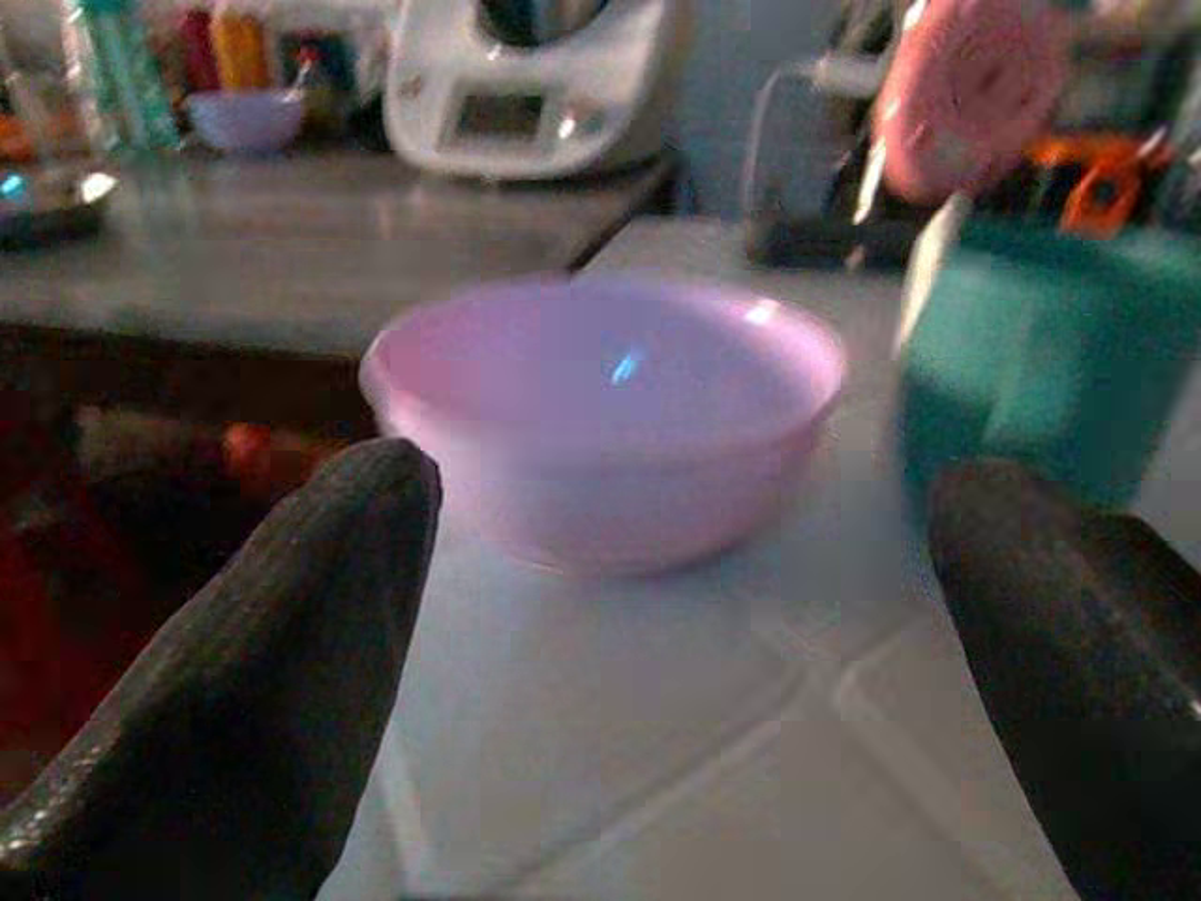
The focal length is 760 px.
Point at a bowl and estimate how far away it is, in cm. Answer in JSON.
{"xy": [235, 121], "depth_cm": 88.8}
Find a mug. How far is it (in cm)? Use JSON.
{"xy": [1048, 342], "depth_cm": 18.9}
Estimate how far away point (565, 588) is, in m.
0.223
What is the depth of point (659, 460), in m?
0.178
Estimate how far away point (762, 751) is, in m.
0.173
